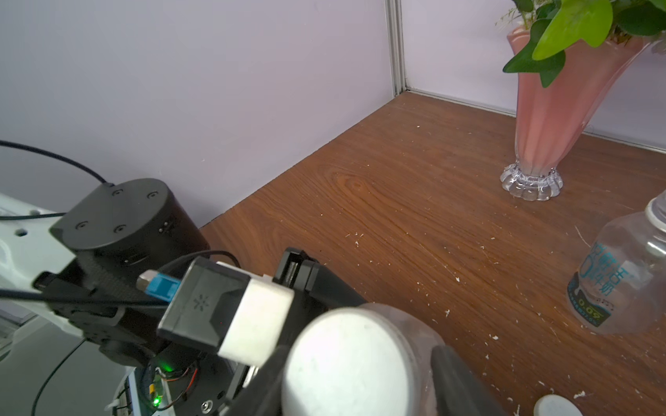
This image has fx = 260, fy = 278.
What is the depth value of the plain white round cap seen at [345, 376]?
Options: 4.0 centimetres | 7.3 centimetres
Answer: 7.3 centimetres
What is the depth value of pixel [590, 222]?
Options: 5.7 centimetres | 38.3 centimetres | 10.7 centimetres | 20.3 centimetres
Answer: 38.3 centimetres
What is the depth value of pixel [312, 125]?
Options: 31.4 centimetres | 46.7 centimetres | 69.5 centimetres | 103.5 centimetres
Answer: 69.5 centimetres
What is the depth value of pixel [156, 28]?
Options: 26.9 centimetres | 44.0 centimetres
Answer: 44.0 centimetres
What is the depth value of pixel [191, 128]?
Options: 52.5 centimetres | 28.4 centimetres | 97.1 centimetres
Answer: 52.5 centimetres
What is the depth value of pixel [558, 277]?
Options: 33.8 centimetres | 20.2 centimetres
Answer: 33.8 centimetres
